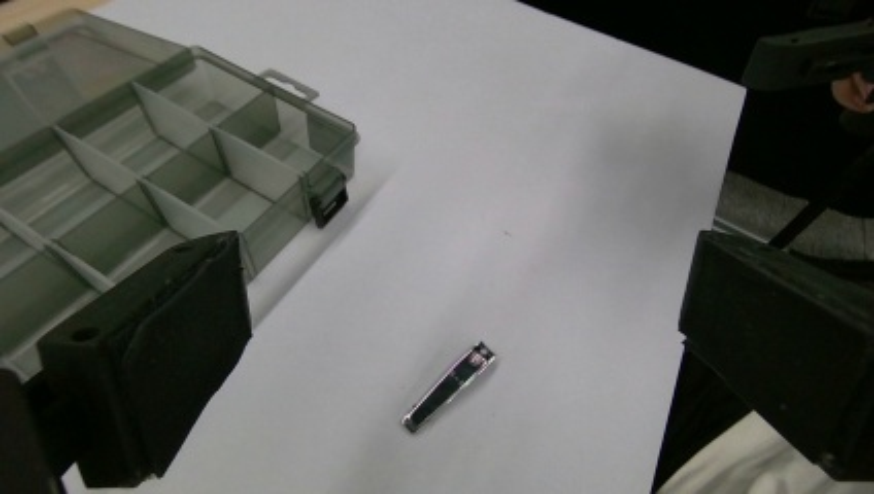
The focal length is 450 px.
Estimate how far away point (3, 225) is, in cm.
23.3
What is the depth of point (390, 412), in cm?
21.6
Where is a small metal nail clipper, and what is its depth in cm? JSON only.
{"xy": [450, 390], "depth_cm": 21.8}
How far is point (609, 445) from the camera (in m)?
0.221
